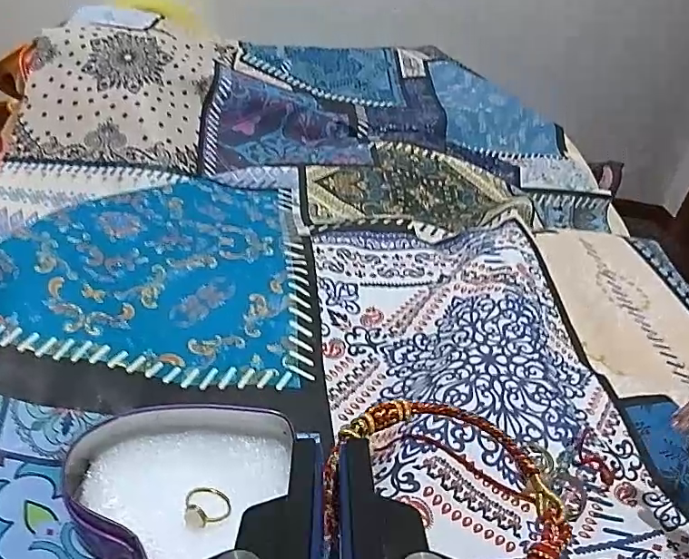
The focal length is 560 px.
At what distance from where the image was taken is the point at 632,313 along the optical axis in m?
0.403

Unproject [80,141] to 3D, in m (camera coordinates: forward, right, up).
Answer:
(0.541, -0.282, 0.153)

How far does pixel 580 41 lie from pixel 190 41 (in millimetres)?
1447

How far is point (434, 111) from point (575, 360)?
55.4 centimetres

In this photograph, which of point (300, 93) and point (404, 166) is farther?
point (300, 93)

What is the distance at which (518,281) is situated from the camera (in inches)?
13.40

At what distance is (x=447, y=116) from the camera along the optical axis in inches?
30.47

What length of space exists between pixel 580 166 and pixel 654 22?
1.332m

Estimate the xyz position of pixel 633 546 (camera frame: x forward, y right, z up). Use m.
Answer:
(0.193, 0.123, -0.111)

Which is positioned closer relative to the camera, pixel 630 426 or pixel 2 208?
pixel 630 426

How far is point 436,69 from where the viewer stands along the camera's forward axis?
86.3cm

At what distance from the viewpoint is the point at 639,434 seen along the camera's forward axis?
25.9 cm

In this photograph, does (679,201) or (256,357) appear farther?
(679,201)

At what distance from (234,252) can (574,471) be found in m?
0.251

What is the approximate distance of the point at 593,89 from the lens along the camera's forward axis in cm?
174.7

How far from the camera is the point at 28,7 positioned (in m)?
1.181

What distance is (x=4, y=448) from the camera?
0.716 feet

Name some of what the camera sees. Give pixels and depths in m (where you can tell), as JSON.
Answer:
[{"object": "gold ring", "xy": [207, 505]}, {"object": "patchwork bedspread", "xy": [459, 338], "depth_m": 0.297}, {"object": "purple heart-shaped box", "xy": [115, 529], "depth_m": 0.174}]
